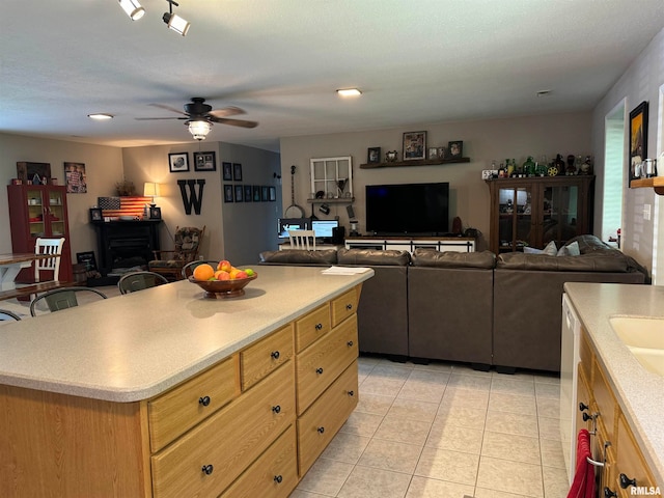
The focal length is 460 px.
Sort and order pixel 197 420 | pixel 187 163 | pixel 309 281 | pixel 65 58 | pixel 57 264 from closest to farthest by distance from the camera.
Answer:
pixel 197 420 → pixel 309 281 → pixel 65 58 → pixel 57 264 → pixel 187 163

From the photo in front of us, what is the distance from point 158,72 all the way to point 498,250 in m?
4.75

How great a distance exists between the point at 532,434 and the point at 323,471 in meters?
1.25

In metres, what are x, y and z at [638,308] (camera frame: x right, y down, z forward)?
(1.24, 0.24, 1.87)

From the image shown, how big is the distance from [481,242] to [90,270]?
6350 millimetres

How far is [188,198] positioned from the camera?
27.3ft

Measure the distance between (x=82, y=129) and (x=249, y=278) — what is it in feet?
18.3

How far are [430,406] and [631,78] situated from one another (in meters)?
3.25

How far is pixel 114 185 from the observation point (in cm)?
848

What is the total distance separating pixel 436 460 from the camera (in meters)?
2.45

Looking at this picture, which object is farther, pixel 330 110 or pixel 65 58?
pixel 330 110

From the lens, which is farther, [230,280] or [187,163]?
[187,163]

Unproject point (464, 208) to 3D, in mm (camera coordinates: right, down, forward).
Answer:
(1995, -618, 7000)

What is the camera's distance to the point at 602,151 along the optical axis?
17.8ft

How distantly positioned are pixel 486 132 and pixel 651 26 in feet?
12.2

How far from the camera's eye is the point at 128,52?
3.35 metres

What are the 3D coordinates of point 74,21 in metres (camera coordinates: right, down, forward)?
(-1.55, -1.37, 2.79)

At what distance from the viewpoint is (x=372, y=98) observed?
5000mm

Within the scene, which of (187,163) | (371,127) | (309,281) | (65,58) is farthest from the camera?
(187,163)

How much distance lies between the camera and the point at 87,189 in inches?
312

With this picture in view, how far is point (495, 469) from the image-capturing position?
235 centimetres

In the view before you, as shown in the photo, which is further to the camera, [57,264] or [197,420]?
[57,264]

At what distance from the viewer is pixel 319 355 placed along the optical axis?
2.27 m
